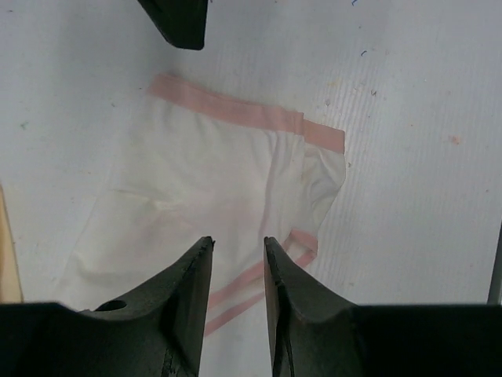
(1) Would the gripper still be short of the pink waistband near 222,107 after advancing 7 inches in the direction it points? Reply YES or NO.
Solution: NO
(2) What direction, left or right, puts the gripper in line with the pink waistband near 222,107?
Solution: left
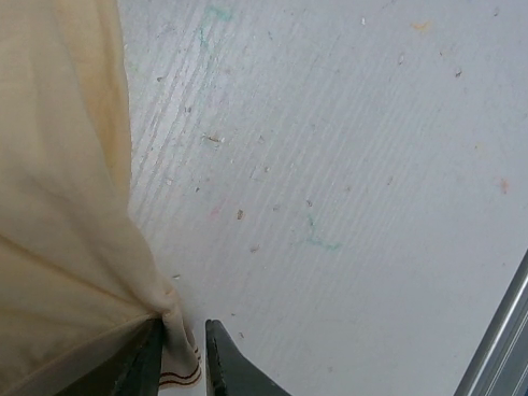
(3) What direction, left or right, puts the gripper in line with the beige garment near 8,274?
Solution: left
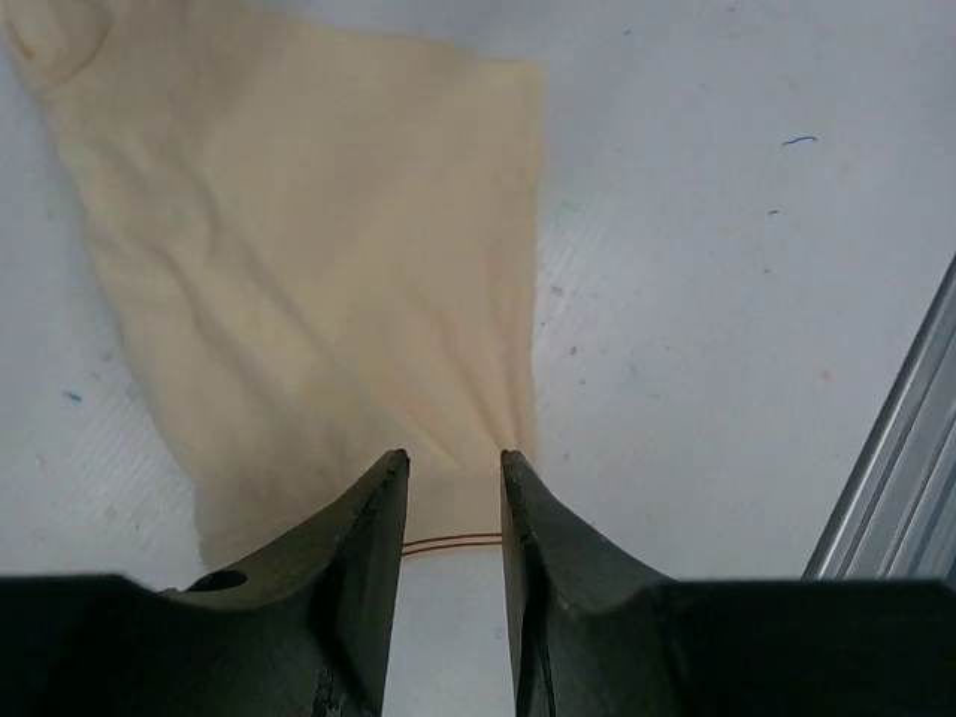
(4) What direction, left or right, puts the gripper in line with the beige garment near 309,194?
Solution: left
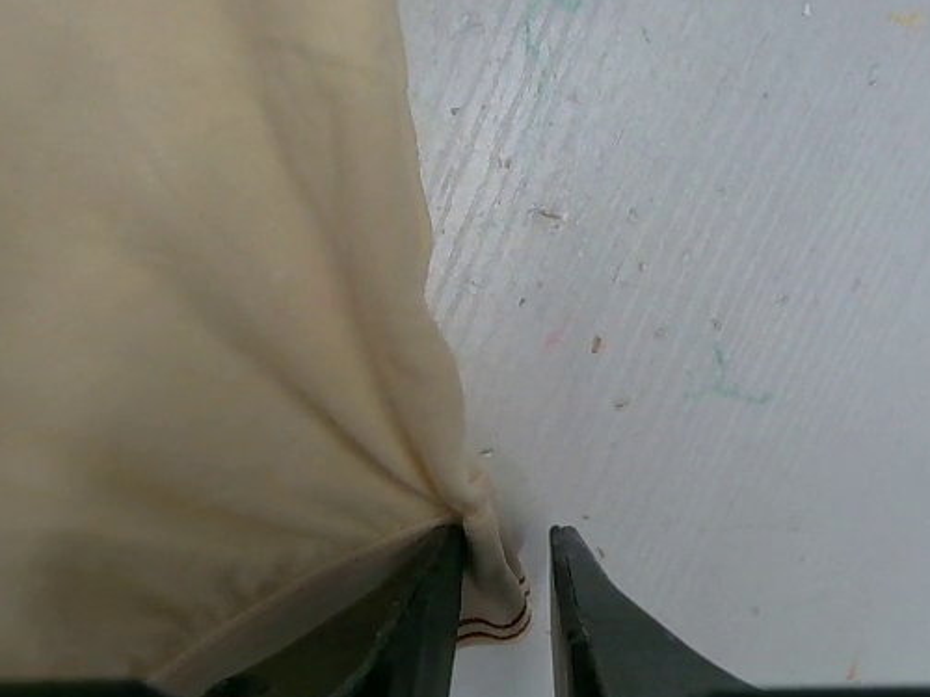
(5) What direction, left or right, puts the gripper in line with the beige garment near 201,402?
Solution: left
